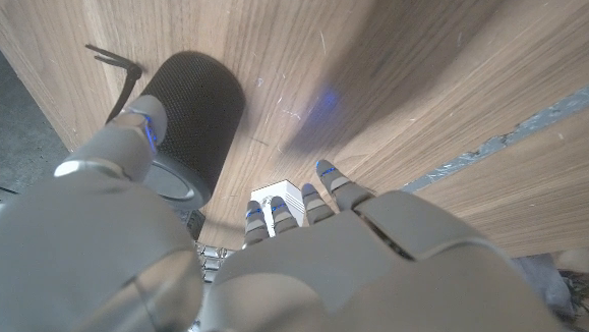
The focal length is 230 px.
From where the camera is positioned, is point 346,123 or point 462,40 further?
point 346,123

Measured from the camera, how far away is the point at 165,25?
7.02 inches

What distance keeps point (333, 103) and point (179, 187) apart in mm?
145

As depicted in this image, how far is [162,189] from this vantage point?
177mm

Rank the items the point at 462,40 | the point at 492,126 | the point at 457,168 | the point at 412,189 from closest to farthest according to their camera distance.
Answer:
the point at 462,40
the point at 492,126
the point at 457,168
the point at 412,189

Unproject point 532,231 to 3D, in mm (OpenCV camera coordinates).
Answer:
(303, 78, 307)

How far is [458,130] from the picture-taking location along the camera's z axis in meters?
0.208

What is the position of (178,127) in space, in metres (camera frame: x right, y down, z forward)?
(-0.083, -0.025, 0.158)

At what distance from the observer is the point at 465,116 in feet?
0.645

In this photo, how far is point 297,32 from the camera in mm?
167

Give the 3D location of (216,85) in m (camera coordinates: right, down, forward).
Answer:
(-0.065, -0.061, 0.187)

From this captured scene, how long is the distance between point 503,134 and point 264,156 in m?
0.229

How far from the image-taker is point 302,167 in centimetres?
29.1

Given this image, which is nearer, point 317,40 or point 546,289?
point 317,40

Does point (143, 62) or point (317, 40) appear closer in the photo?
point (317, 40)

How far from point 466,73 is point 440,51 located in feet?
0.089

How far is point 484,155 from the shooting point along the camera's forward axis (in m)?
0.224

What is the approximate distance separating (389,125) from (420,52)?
6.6 centimetres

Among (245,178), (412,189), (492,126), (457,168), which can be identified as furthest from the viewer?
(245,178)

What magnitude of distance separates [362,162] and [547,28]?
157 mm

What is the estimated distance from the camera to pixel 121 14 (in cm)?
17.6

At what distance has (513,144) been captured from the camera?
0.687 ft

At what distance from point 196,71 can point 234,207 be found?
0.916 ft
